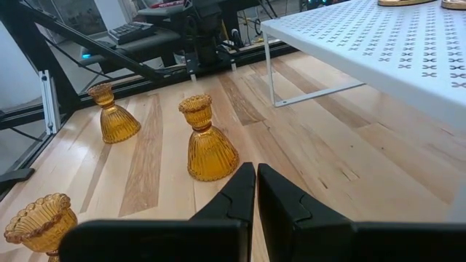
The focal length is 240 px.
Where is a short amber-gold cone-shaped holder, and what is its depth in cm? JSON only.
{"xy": [212, 153], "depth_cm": 28.0}
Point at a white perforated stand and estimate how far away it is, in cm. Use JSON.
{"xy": [395, 46], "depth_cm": 16.3}
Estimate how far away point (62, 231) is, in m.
0.162
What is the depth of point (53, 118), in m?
0.498
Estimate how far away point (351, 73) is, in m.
0.164
